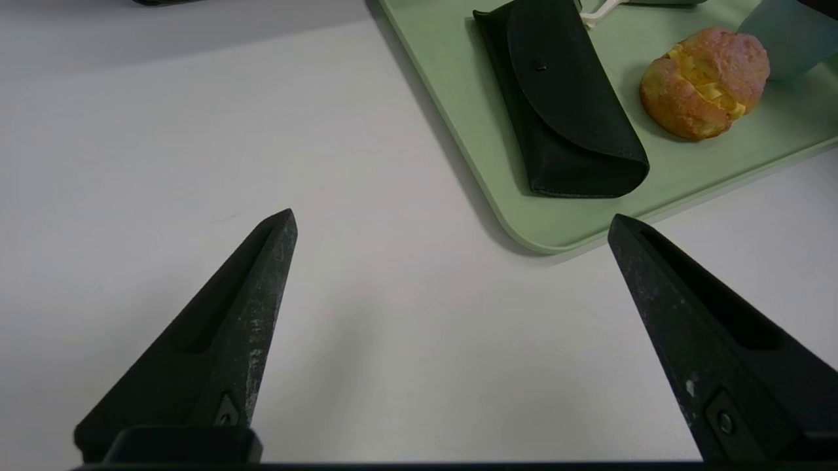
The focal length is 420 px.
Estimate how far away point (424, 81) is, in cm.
29.2
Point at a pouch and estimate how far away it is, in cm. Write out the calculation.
Location: (564, 104)
Endpoints: (508, 116), (609, 83)
Span in pixels = √((609 − 508)² + (116 − 83)²) = 106 px
Real span ≈ 6.7 cm
Distance = focal length × real span ÷ span in pixels = 420 × 6.7 ÷ 106 = 26.5 cm
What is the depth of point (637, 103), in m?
0.323
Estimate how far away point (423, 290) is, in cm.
24.0
